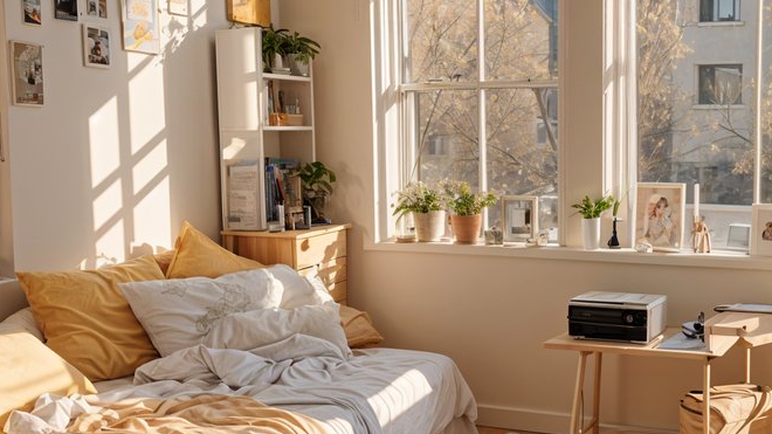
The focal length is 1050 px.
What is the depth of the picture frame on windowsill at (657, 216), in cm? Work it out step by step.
Opposite edges: (661, 183), (661, 251)
True span ≈ 30.9 cm
Apparent span = 251 - 183 = 68 px
Distance = focal length * true span / apparent span = 1050 * 30.9 / 68 = 477.1 cm
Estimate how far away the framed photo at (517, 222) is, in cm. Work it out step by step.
Opposite edges: (520, 195), (520, 243)
True span ≈ 23.2 cm
Apparent span = 243 - 195 = 48 px
Distance = focal length * true span / apparent span = 1050 * 23.2 / 48 = 507.5 cm
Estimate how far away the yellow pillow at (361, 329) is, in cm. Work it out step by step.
Opposite edges: (352, 306), (352, 349)
True span ≈ 19.4 cm
Apparent span = 349 - 306 = 43 px
Distance = focal length * true span / apparent span = 1050 * 19.4 / 43 = 473.7 cm
